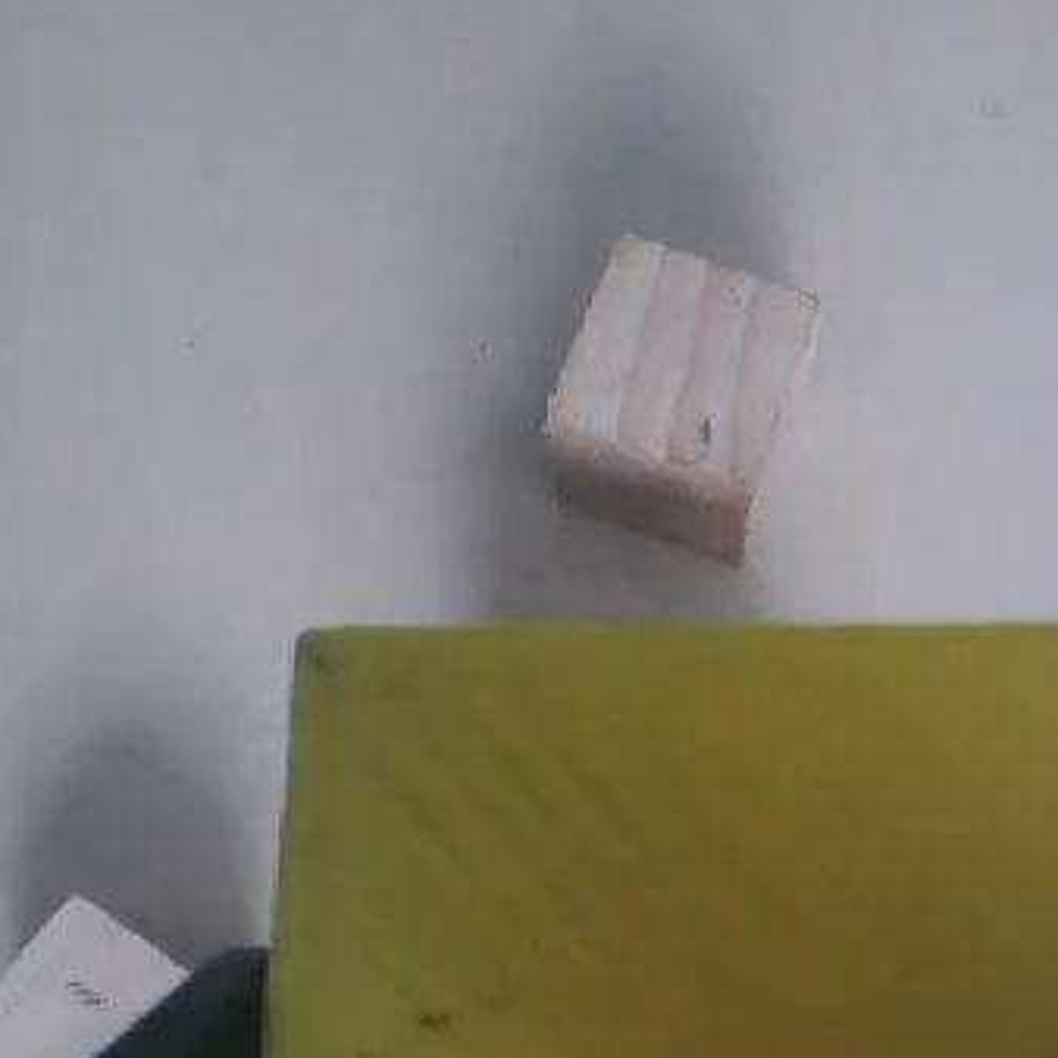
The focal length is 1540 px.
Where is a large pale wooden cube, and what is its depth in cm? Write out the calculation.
Position in the image: (683, 374)
Edges: (630, 526), (721, 266)
Size in the image = sqrt((721 - 630)^2 + (526 - 266)^2) = 275 px
True size: about 6.5 cm
Distance from the camera = focal length * true size / size in the image = 1540 * 6.5 / 275 = 36.4 cm
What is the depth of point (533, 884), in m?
0.101
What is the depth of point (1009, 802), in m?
0.101
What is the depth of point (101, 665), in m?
0.374
